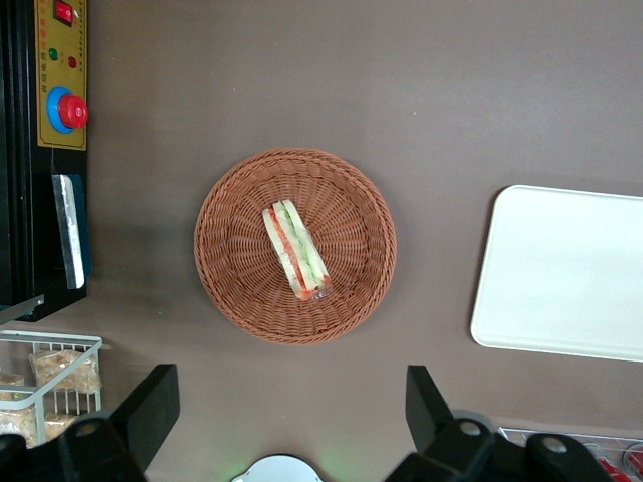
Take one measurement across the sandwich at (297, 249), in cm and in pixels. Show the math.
Real size ≈ 5.0 cm
Edges: (279, 259), (313, 242)
Apparent size = sqrt((313 - 279)^2 + (259 - 242)^2) = 38 px
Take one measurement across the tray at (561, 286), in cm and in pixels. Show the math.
Real size ≈ 26.7 cm
Edges: (556, 353), (571, 191)
Apparent size = sqrt((571 - 556)^2 + (353 - 191)^2) = 163 px
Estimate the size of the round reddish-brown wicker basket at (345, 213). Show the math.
Real size ≈ 29.1 cm
Edges: (195, 246), (396, 246)
Apparent size = 396 - 195 = 201 px
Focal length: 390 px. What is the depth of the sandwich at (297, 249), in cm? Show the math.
Depth = focal length * real size / apparent size = 390 * 5.0 / 38 = 51.3 cm
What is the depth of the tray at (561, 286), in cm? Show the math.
Depth = focal length * real size / apparent size = 390 * 26.7 / 163 = 63.9 cm
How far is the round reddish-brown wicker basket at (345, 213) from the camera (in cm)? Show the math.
Depth = focal length * real size / apparent size = 390 * 29.1 / 201 = 56.5 cm
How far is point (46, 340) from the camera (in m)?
0.655
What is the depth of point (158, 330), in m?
0.659
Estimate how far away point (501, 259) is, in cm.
61.1
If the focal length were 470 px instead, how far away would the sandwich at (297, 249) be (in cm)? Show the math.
Depth = focal length * real size / apparent size = 470 * 5.0 / 38 = 61.8 cm
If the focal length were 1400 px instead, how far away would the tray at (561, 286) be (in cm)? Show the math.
Depth = focal length * real size / apparent size = 1400 * 26.7 / 163 = 229.3 cm
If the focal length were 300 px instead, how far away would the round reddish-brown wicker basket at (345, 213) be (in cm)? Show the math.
Depth = focal length * real size / apparent size = 300 * 29.1 / 201 = 43.4 cm
